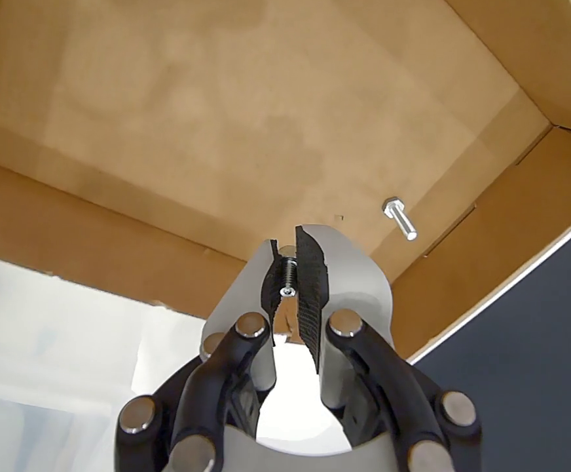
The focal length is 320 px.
### Which lies at a shorter distance from the camera: the surface at column 511, row 210 or the surface at column 120, row 465? Use a full sentence.
Of the surface at column 511, row 210 and the surface at column 120, row 465, nearest the camera position is the surface at column 120, row 465.

### Tell me the distance between the camera and the small bolt at column 287, row 281. Use a full sentence.
In camera coordinates, the small bolt at column 287, row 281 has a depth of 4.9 in.

### How much larger is the depth of the surface at column 406, row 210 than that of the surface at column 110, row 261? Use a full sentence.
Behind the surface at column 110, row 261, at a greater camera distance, sits the surface at column 406, row 210, by 1.8 in.

### So how far away from us is the surface at column 54, row 366 in this picture? Use a full sentence.
From the lens, the surface at column 54, row 366 is about 12.0 in away.

